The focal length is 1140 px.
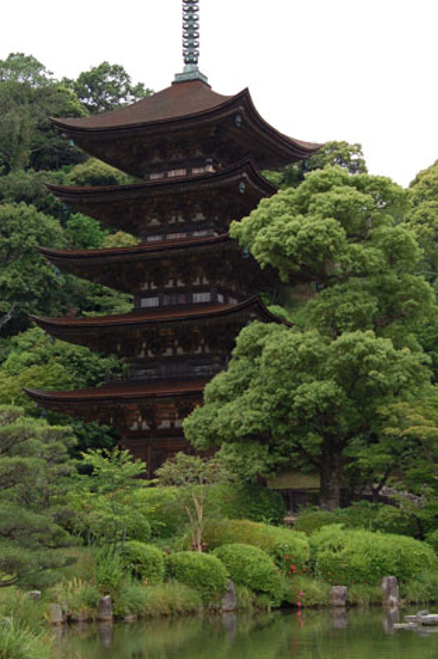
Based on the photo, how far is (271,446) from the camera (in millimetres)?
34781

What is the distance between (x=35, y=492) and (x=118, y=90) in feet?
195

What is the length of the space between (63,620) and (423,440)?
40.8 ft

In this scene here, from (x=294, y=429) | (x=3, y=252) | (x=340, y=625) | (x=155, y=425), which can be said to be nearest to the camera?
(x=340, y=625)

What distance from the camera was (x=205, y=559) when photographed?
25491mm

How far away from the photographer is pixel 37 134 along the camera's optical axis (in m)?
63.3

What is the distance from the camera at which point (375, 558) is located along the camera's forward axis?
90.9 ft

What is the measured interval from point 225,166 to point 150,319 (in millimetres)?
7709

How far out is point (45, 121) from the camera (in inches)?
2497

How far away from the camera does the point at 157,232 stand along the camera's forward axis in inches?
1698

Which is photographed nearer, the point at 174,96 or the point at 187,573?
the point at 187,573

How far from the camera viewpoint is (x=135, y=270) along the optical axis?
4263 centimetres

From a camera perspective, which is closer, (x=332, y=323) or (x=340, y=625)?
(x=340, y=625)

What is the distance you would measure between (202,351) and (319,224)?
903 cm

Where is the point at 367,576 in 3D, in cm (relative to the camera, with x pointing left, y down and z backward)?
(-355, 592, -2763)

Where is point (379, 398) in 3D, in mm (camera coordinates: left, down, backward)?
(-4682, 1998, -33393)

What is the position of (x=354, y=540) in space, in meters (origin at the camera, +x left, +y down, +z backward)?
(-3.28, 5.09, -27.85)

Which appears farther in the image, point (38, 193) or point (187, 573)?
point (38, 193)

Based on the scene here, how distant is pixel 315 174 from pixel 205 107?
26.7 ft

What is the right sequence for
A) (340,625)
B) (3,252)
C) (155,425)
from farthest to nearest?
(3,252) → (155,425) → (340,625)

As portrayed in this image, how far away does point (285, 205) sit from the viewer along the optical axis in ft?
117

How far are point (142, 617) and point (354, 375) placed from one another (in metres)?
12.0

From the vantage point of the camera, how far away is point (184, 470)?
32827 millimetres
